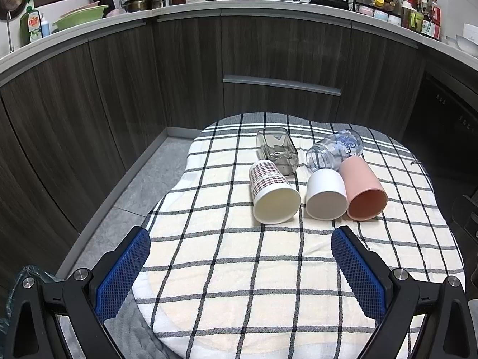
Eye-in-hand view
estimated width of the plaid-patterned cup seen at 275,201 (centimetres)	6
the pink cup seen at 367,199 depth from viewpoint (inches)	13
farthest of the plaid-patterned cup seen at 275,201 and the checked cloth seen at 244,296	plaid-patterned cup
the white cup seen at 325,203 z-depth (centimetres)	31
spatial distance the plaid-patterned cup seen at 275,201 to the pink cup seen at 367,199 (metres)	0.17
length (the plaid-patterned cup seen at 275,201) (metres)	0.10
